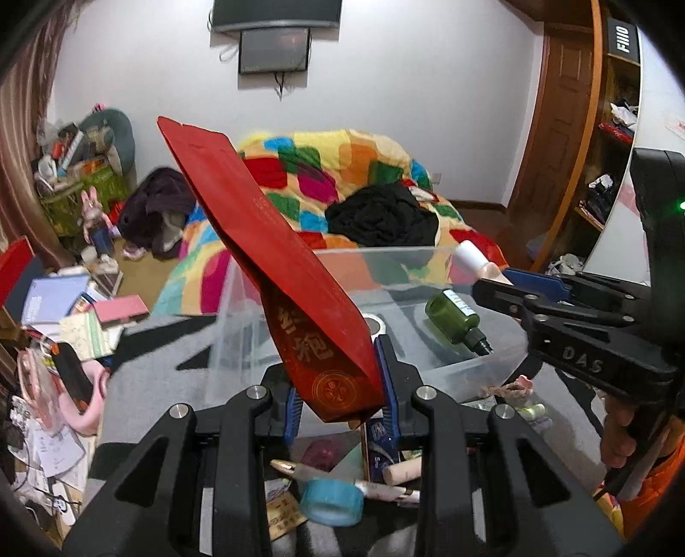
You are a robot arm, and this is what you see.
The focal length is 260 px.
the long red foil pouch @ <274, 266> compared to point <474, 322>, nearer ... The long red foil pouch @ <274, 266>.
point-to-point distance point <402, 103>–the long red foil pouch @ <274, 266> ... 1839 millimeters.
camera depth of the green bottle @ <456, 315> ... 248 millimeters.
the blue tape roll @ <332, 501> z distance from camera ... 109 millimeters.
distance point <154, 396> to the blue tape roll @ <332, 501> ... 173 millimeters.
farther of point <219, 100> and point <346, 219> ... Point <219, 100>.
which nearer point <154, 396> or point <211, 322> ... Point <154, 396>.
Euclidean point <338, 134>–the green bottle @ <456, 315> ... 779 millimeters.
